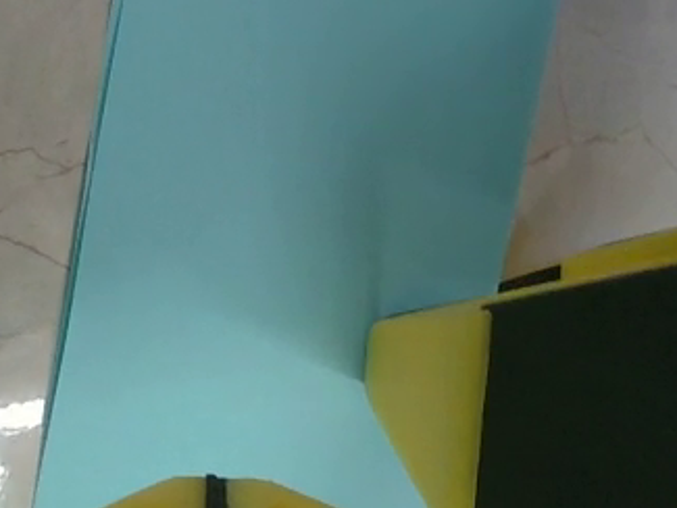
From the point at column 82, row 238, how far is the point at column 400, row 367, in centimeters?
Around 6.0 centimeters

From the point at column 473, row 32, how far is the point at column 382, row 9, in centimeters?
Around 3.1 centimeters

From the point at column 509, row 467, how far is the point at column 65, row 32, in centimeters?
Around 8.6 centimeters

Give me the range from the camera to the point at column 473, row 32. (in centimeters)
Around 17.2 centimeters

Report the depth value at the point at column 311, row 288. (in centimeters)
Around 15.4 centimeters

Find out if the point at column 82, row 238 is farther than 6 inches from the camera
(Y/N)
N

